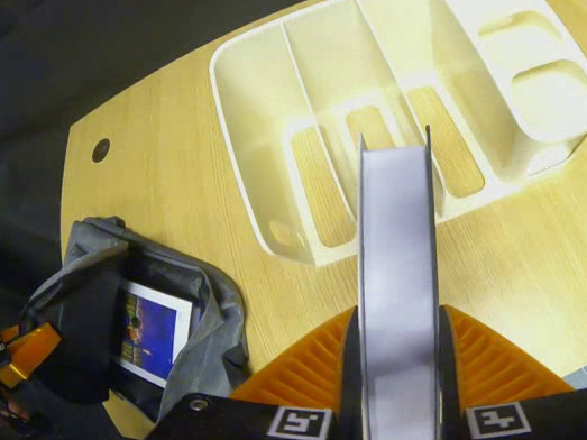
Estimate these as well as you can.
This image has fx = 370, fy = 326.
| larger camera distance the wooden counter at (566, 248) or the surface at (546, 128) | The wooden counter at (566, 248). |
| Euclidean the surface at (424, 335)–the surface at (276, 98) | 377 mm. |
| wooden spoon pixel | Not in this picture. |
